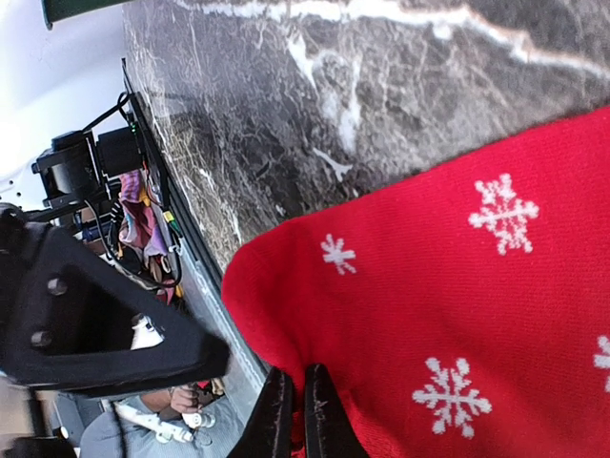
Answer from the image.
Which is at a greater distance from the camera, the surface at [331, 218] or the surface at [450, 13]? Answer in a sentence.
The surface at [331, 218] sits farther back.
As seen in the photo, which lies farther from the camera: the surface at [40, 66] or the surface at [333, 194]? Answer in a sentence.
The surface at [40, 66] lies farther out.
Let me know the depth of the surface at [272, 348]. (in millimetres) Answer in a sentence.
It's roughly 84 mm from the lens.
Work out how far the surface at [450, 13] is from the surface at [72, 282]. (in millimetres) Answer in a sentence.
My estimate is 149 mm.
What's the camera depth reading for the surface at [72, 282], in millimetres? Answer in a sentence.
Its depth is about 110 mm.
